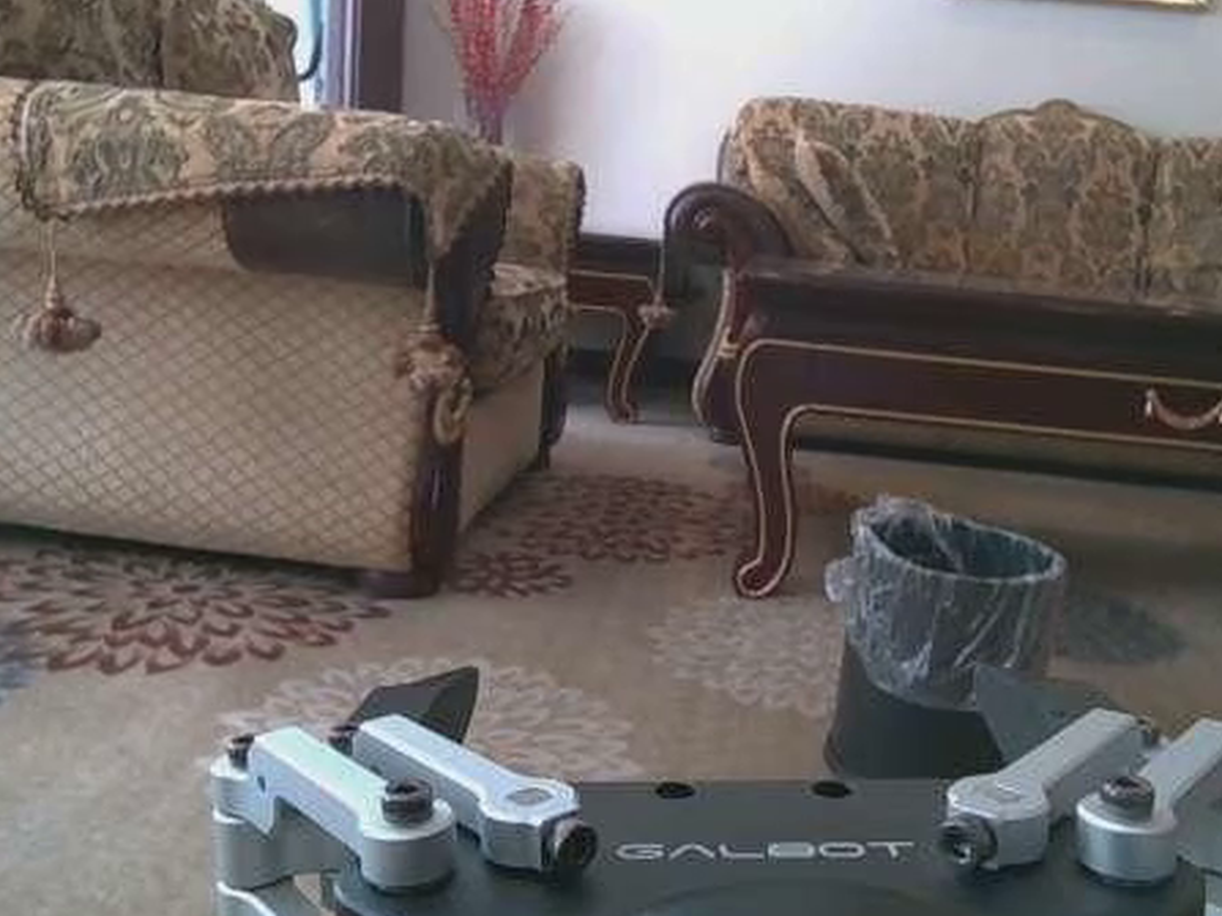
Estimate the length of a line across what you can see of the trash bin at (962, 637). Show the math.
True span ≈ 20.9 cm
Opposite edges: (846, 637), (1053, 637)
Apparent span = 1053 - 846 = 207 px
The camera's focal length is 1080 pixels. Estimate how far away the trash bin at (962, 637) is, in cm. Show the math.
Distance from the camera = focal length × true span / apparent span = 1080 × 20.9 / 207 = 109.0 cm
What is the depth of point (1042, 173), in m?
3.29
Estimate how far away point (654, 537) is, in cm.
199.9
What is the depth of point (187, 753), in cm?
110.0
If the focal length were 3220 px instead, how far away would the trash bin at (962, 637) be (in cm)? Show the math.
Distance from the camera = focal length × true span / apparent span = 3220 × 20.9 / 207 = 325.1 cm
